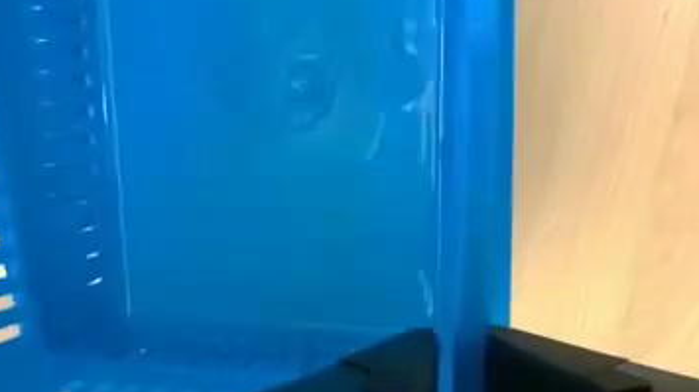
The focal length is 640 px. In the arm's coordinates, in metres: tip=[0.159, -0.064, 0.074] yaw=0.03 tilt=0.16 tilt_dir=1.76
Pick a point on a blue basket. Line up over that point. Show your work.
Blue basket: pixel (191, 127)
Where the gripper would land: (433, 259)
Offset right in the image ≈ -0.075 m
Offset up in the image ≈ 0.041 m
Image right, in the arm's axes = (cos(yaw), sin(yaw)) = (cos(0.03), sin(0.03)) = (1.000, 0.030)
Image up, in the arm's axes = (-sin(yaw), cos(yaw)) = (-0.030, 1.000)
Move = offset right × image right + offset up × image up = -0.075 × (1.000, 0.030) + 0.041 × (-0.030, 1.000) = (-0.076, 0.039) m
New position = tip + move = (0.159, -0.064) + (-0.076, 0.039) = (0.083, -0.025) m
Length of the move = √((-0.076)² + 0.039²) = 0.085 m
Lined up already (within 0.02 m)? 0.085 ≥ 0.02, so no
